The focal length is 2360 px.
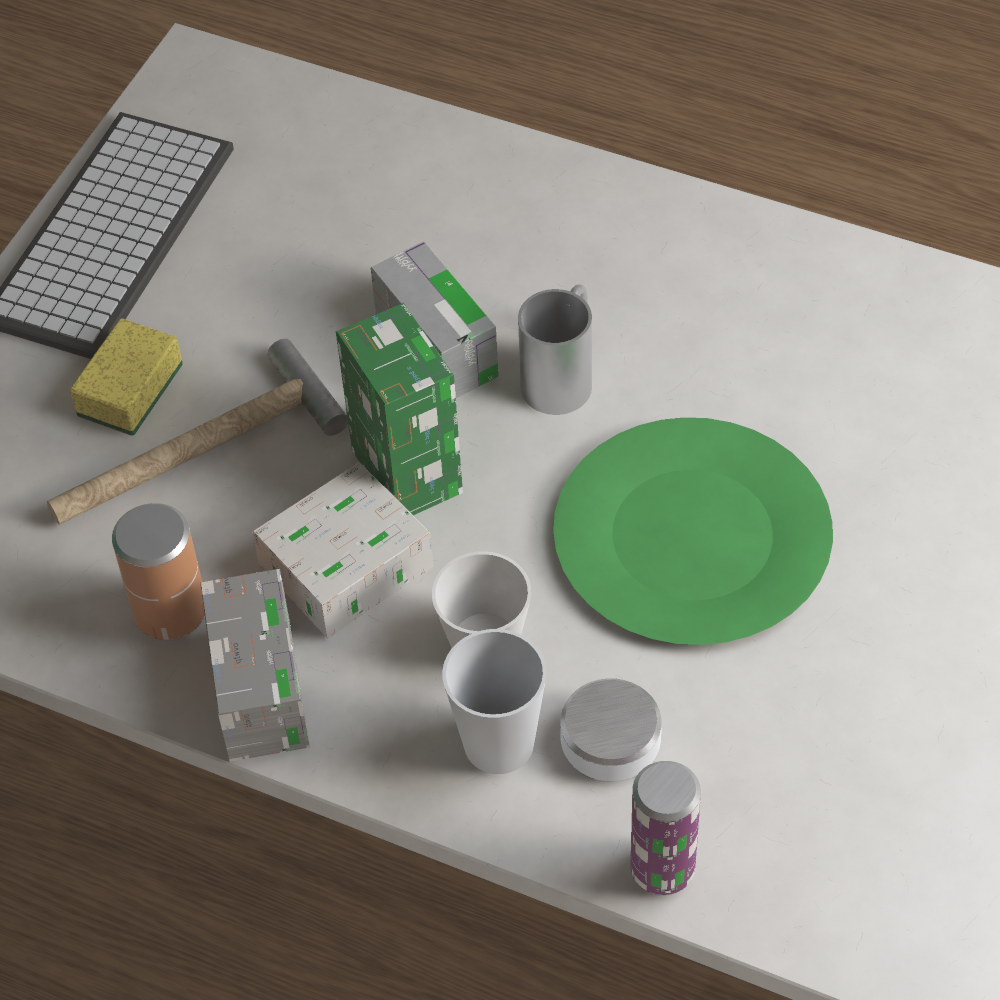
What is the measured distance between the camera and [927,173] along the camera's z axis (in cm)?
353.9

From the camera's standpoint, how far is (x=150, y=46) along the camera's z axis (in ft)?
12.32

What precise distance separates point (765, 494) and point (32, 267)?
758mm

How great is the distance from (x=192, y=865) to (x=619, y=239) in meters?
1.02

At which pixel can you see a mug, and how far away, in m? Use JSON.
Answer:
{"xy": [556, 350], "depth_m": 2.143}

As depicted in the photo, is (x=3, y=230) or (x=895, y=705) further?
(x=3, y=230)

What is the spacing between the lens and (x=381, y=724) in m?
2.03

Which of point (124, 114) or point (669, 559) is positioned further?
point (124, 114)

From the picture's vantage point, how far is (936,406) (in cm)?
221.1

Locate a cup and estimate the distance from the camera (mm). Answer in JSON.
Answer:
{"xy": [481, 595], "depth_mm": 2070}

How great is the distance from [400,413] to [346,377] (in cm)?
9.0

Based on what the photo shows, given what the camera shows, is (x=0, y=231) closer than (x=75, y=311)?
No

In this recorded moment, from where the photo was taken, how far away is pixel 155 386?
222.8 centimetres

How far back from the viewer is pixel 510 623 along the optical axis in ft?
6.54

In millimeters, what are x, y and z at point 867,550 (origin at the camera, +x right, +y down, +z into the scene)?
(329, 45, 2117)

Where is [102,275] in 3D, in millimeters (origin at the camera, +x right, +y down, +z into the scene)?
(-390, -220, 2318)

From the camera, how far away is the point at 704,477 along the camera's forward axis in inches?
85.28

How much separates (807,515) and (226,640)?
1.758ft

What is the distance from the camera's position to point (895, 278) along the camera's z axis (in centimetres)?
230.6
